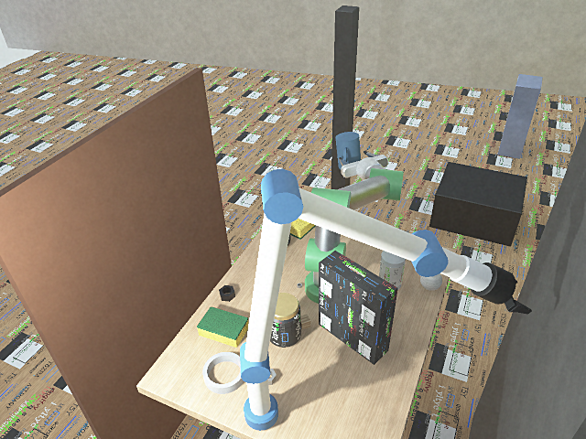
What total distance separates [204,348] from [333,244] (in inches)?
15.85

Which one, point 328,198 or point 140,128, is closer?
point 328,198

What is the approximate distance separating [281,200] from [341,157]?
975 mm

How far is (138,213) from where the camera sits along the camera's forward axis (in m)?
1.34

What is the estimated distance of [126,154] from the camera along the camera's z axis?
1.24 m

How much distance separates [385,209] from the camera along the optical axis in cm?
290.9

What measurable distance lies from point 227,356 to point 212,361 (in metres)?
0.04

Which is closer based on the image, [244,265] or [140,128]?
[140,128]

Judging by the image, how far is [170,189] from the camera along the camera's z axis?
1.45 metres

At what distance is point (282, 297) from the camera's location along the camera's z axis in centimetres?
113.9

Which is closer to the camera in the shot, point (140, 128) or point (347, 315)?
point (347, 315)

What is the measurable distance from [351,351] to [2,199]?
817 mm

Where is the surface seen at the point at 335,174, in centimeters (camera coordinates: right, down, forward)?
(25.4, -27.1, 289.0)

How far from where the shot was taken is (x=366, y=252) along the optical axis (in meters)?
1.42

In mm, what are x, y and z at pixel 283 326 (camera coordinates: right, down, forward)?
(-22, 245, 1109)

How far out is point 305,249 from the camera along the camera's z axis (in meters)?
1.44

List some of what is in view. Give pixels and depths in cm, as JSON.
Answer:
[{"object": "mug", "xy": [348, 147], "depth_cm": 156.6}, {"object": "jar", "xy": [287, 321], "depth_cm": 110.5}, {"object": "ball", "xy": [431, 282], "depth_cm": 126.1}]

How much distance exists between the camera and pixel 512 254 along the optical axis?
2.57 m
